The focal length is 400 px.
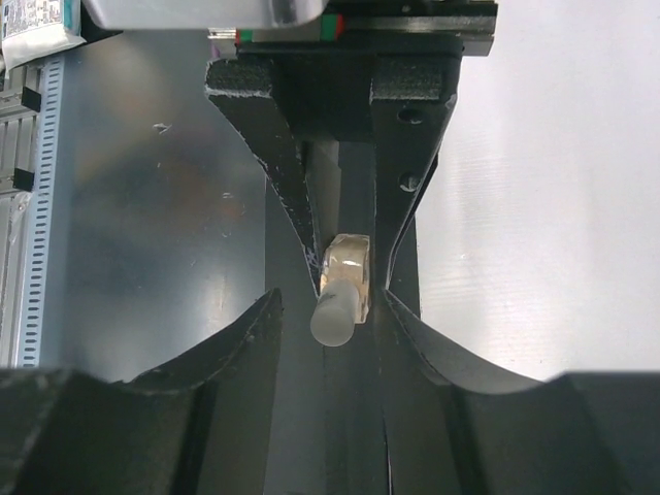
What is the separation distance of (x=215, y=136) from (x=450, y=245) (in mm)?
309

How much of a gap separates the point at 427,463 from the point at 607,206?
372 millimetres

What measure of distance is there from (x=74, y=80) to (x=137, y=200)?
23.3cm

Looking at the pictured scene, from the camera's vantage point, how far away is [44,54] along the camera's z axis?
0.567 metres

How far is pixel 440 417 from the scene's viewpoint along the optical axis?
0.212ft

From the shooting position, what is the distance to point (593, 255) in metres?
0.354

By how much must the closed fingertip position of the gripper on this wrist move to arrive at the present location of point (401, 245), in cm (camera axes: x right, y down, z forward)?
(7.2, -2.5, 25.8)

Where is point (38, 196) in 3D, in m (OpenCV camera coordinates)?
(-0.419, -0.081, 0.570)

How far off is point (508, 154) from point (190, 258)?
0.366m

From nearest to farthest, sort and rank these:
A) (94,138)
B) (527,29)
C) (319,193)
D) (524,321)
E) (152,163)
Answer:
(319,193) < (524,321) < (527,29) < (152,163) < (94,138)

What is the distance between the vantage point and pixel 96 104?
563 mm

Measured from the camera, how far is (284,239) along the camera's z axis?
442mm

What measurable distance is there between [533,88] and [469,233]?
155mm

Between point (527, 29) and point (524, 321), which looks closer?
point (524, 321)

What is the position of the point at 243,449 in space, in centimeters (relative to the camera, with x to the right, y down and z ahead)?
(-1.9, 4.3, 8.7)

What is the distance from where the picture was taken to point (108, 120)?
55.2cm

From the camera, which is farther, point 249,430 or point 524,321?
point 524,321

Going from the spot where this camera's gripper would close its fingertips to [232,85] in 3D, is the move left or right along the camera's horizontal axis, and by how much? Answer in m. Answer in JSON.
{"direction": "left", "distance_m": 0.026}

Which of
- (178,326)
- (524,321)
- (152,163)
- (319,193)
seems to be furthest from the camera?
(152,163)

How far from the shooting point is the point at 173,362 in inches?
3.31

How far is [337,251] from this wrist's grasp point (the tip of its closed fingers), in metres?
0.033

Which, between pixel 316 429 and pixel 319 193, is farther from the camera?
pixel 316 429

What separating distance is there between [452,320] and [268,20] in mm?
357

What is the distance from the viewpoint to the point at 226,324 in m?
0.450

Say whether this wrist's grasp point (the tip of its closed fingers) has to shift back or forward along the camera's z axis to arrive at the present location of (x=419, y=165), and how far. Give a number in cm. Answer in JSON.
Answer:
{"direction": "back", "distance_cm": 1.8}

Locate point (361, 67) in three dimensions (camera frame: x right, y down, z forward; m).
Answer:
(0.008, -0.052, 0.112)

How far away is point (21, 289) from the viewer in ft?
1.817
